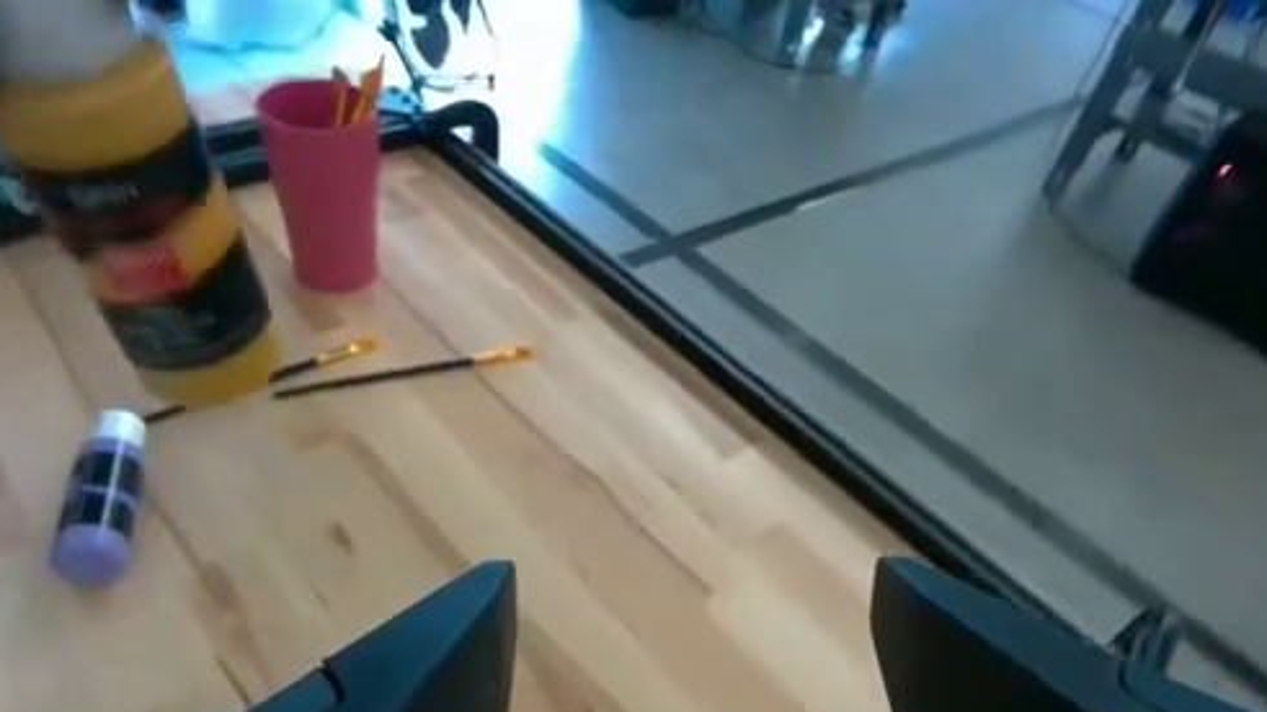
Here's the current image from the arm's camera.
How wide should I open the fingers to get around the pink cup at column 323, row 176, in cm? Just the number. 6.6
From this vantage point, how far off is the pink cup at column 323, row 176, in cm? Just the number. 54.4
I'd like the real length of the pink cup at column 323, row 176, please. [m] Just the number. 0.141
